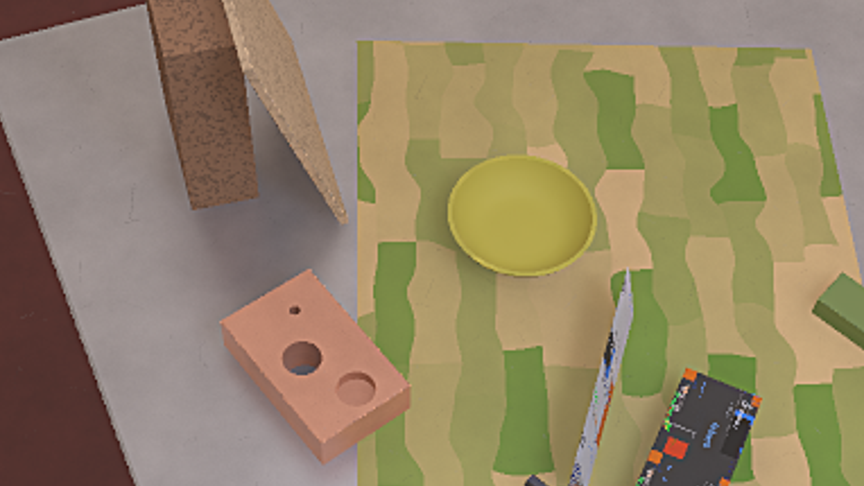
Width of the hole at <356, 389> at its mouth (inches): 0.9
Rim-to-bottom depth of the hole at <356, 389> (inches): 0.3
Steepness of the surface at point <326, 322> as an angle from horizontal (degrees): 0
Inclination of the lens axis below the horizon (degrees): 55
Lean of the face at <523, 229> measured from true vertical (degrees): 90
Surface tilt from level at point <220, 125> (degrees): 90
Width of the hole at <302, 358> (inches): 0.9
